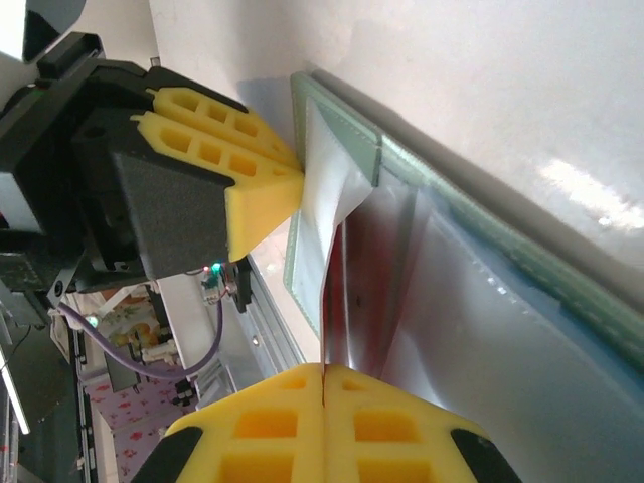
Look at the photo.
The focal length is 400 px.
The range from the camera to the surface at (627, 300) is 6.0 centimetres.
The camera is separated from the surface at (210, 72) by 27.0 centimetres.
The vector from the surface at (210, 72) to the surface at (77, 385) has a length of 429.5 centimetres.
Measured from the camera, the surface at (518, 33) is 6.5 centimetres away.
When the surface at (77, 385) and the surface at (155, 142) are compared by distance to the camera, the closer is the surface at (155, 142).
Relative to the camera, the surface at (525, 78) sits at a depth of 6.6 centimetres.
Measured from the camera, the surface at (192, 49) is 30.3 centimetres away.
